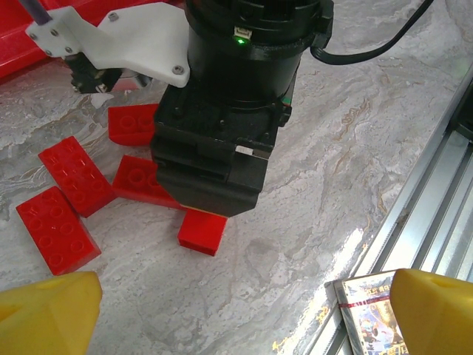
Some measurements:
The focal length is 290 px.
- Which sideways direction, right or left, would bring the gripper nearer to the small red lego @ (64, 243) as the camera sees it?
= left
- For someone standing behind the camera and looking the same way, is the small red lego @ (64, 243) to their right or left?
= left
